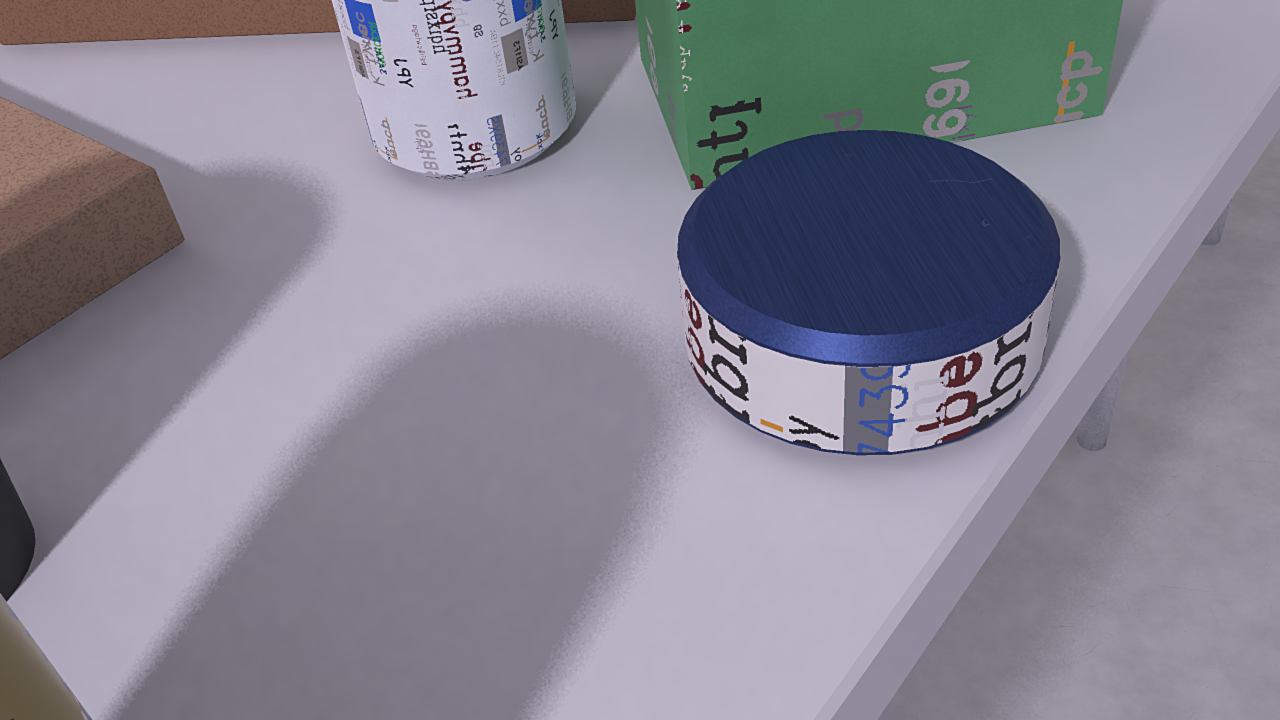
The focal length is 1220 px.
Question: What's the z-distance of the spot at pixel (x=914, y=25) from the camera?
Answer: around 32.7cm

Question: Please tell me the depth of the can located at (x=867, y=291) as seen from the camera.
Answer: around 25.5cm

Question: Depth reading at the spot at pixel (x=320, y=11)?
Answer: around 44.0cm

